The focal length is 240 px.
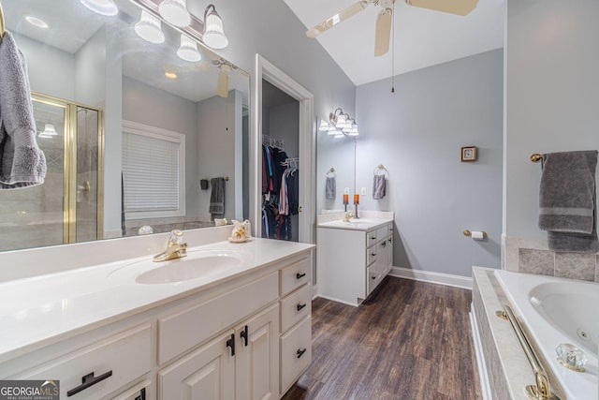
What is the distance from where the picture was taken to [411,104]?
10.1 ft

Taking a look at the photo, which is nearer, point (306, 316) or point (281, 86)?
point (306, 316)

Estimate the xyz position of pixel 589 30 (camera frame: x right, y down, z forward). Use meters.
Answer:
(1.90, -1.11, 1.55)

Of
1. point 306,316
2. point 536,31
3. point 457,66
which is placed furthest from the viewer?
point 457,66

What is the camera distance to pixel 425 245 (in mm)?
3010

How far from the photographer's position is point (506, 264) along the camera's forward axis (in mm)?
1770

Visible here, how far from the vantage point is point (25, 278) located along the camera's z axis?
0.80 m

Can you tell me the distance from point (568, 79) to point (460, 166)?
1.28m

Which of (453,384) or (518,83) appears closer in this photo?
(453,384)

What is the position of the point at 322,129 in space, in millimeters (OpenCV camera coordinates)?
(261, -797, 2686)

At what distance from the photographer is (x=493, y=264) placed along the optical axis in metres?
2.65

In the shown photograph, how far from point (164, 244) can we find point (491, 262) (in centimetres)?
324

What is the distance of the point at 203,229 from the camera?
55.1 inches

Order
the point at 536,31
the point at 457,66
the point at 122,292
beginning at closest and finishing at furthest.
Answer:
the point at 122,292
the point at 536,31
the point at 457,66

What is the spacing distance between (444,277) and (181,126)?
3.20 m

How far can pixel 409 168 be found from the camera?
122 inches

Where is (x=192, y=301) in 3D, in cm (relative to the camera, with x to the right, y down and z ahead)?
(-34, 33, 76)

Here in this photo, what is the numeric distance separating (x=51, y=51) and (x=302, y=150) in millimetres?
1843

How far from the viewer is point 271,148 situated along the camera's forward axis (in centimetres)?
289

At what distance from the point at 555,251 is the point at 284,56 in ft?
8.12

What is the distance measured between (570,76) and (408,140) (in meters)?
1.56

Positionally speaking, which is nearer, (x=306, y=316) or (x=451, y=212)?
(x=306, y=316)

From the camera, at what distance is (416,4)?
134 centimetres
